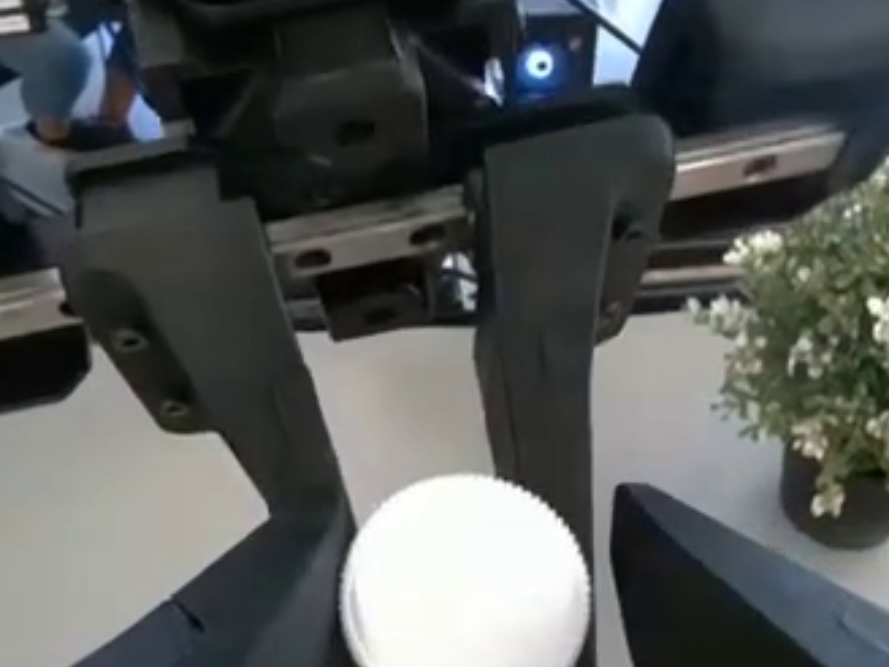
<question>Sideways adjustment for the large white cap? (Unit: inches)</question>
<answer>left 0.2 inches</answer>
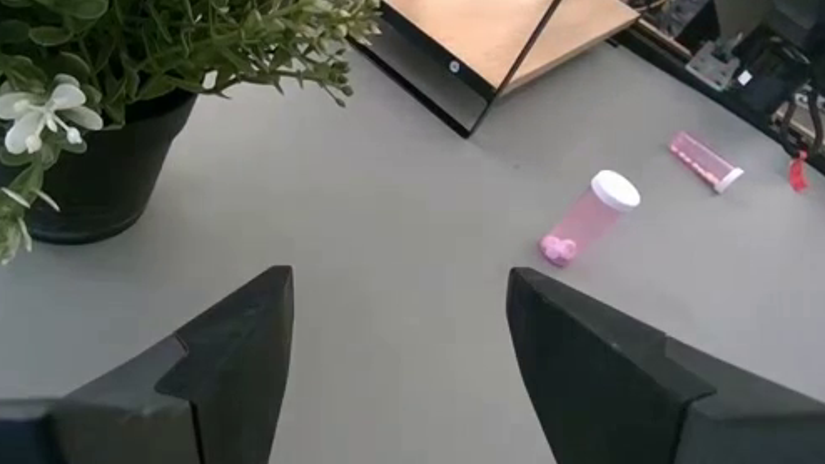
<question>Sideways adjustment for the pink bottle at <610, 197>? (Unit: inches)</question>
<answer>right 5.1 inches</answer>
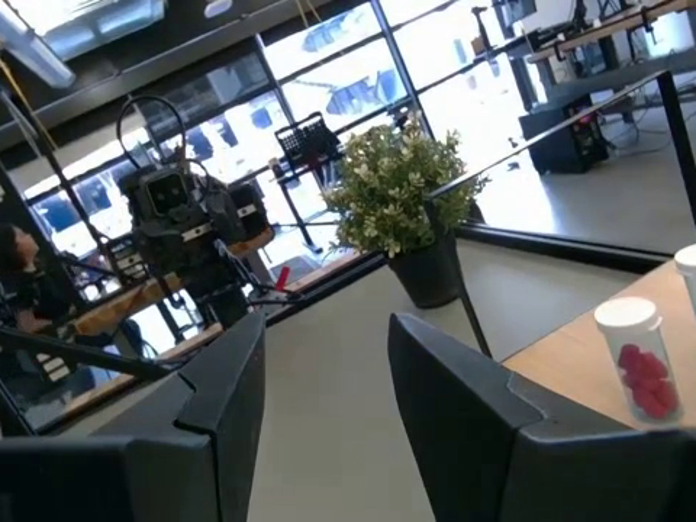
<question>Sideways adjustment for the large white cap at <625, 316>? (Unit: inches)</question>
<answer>right 5.9 inches</answer>
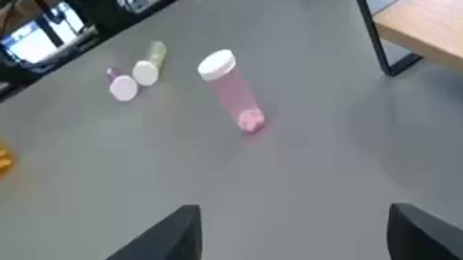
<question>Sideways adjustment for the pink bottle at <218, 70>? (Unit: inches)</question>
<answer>left 1.7 inches</answer>
